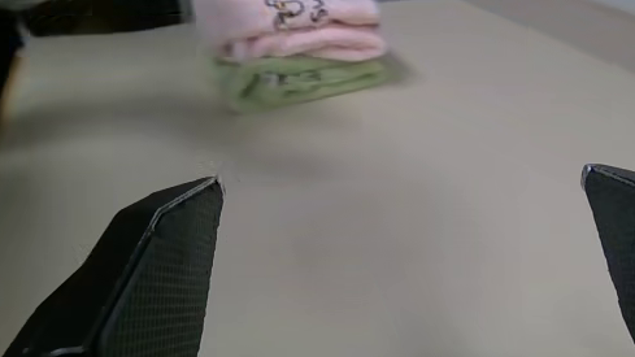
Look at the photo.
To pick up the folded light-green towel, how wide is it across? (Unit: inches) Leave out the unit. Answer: 1.6
